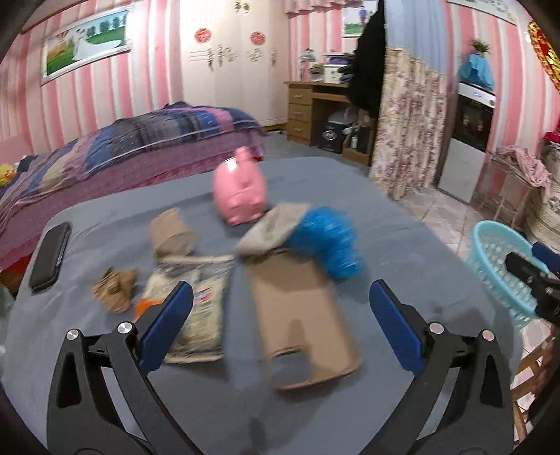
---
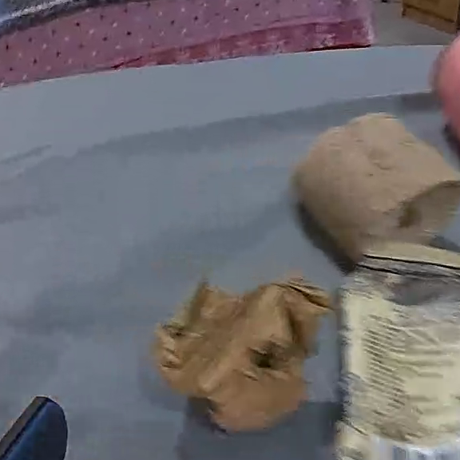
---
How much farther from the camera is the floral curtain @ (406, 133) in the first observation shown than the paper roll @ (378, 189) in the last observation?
81.1 centimetres
